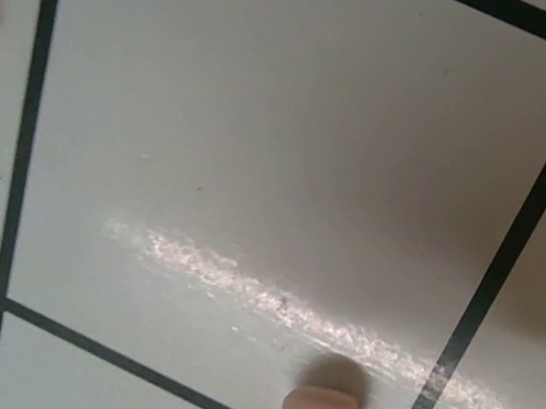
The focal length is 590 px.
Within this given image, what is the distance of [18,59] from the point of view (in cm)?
13.0

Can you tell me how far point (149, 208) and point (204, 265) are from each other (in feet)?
0.05

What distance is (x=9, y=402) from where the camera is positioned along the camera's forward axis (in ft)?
0.51

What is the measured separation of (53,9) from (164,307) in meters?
0.06

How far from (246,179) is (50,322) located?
63 millimetres

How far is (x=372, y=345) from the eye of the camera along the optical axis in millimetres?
119

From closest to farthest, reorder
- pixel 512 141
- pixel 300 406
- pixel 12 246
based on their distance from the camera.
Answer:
pixel 512 141, pixel 300 406, pixel 12 246

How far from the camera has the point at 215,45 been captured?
0.12m

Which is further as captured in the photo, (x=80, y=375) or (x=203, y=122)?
(x=80, y=375)

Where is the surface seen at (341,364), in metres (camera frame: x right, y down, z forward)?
(0.014, 0.034, 0.122)

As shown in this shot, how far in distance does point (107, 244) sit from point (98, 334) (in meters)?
0.02

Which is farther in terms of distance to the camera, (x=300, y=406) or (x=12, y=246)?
(x=12, y=246)

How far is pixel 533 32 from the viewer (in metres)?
0.10

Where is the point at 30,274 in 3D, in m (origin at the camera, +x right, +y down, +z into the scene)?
(-0.055, 0.017, 0.143)

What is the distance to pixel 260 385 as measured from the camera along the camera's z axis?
0.428 ft

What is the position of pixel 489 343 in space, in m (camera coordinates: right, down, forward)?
(0.043, 0.027, 0.110)

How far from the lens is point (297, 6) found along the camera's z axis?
0.11 meters

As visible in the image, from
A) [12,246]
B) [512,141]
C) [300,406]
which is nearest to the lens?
[512,141]

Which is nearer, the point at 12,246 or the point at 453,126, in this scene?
the point at 453,126

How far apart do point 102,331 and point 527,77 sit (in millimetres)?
106

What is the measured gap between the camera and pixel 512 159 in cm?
10.1

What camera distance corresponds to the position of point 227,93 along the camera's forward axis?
0.12 metres
